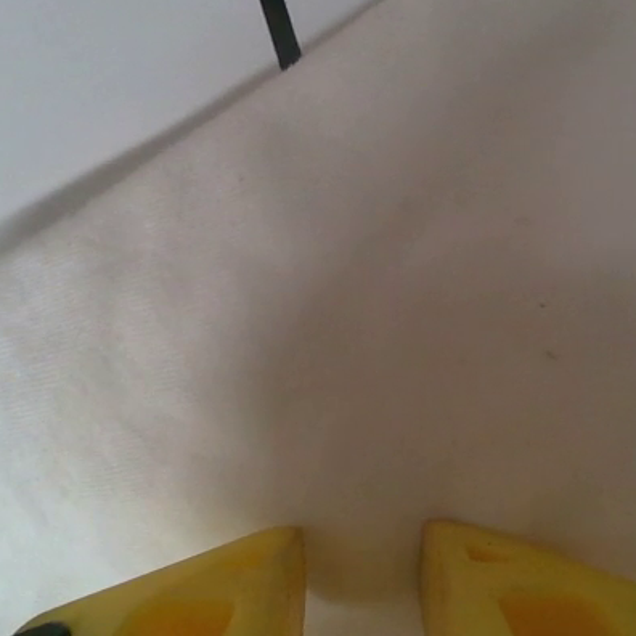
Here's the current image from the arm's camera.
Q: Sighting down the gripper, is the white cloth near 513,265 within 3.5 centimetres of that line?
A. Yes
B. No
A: B
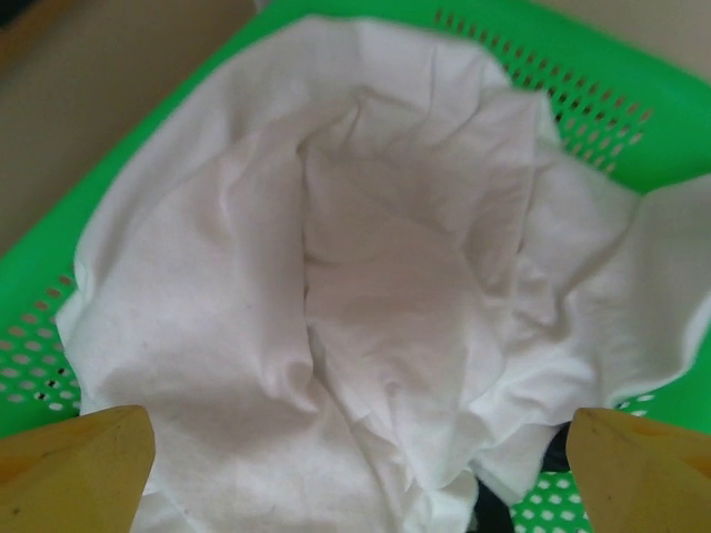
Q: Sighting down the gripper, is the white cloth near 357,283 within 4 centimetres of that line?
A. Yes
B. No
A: A
